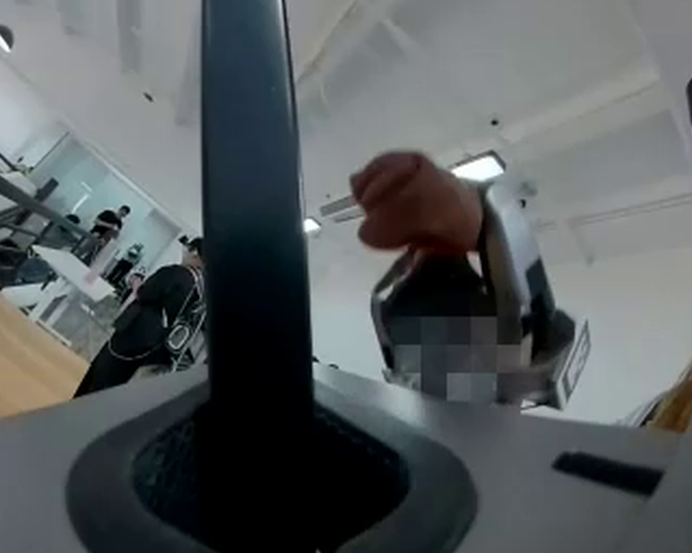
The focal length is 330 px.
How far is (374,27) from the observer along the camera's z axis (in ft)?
7.123

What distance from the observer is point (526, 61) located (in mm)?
1994

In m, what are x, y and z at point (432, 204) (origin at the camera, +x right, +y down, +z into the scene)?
(0.057, -0.045, 0.214)

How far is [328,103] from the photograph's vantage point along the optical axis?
3.100 metres

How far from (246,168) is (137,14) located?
17.397ft

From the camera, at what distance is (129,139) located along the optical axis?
15.756ft

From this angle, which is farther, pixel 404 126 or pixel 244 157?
pixel 404 126

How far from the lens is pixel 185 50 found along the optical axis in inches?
132.86

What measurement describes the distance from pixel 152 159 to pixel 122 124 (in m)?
0.894

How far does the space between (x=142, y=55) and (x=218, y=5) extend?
19.019ft

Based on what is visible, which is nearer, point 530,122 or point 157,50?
point 530,122

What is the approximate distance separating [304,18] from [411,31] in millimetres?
978

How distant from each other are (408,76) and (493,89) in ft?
2.283

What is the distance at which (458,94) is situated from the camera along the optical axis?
8.029 ft

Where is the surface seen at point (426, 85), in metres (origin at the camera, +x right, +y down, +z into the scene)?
(0.744, -1.547, 2.499)

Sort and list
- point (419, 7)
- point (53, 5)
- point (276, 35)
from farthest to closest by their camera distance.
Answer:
point (53, 5) > point (419, 7) > point (276, 35)

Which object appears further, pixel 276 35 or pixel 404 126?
pixel 404 126

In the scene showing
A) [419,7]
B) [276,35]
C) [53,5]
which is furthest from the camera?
[53,5]

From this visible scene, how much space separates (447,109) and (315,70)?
51.46 inches

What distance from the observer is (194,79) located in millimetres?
3829

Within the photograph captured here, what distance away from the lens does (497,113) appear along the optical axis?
2.470 metres

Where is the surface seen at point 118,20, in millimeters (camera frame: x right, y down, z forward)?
(-3185, -3680, 3050)

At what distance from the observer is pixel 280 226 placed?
0.249 ft
